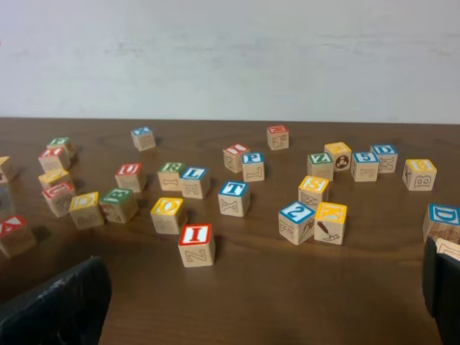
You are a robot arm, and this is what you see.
From the TCP, which is closer: the red-lettered block @ (x=12, y=234) or the J-marked block @ (x=330, y=217)?
(A) the red-lettered block
(B) the J-marked block
Answer: B
In this picture, how far from the camera is the wooden cube @ (x=195, y=245)?
(A) 147 millimetres
(B) 296 millimetres
(C) 73 millimetres
Answer: B
how far left-right is the wooden cube @ (x=195, y=245) relative to the hand
(A) left by 66 millimetres
(B) right by 66 millimetres
Answer: A
